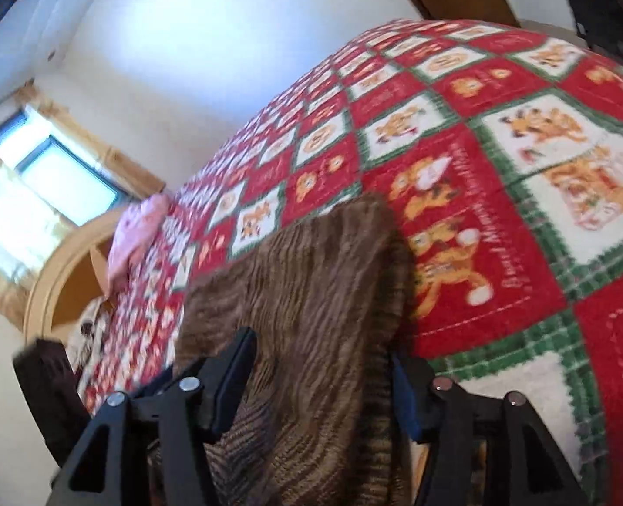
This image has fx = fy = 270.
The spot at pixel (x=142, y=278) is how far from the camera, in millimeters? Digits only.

739

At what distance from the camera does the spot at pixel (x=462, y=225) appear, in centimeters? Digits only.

11

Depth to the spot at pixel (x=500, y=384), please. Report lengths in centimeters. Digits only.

7

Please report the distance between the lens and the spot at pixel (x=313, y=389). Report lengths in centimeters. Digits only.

9

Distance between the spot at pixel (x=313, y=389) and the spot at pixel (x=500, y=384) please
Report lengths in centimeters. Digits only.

7

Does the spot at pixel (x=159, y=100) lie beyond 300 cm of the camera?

no

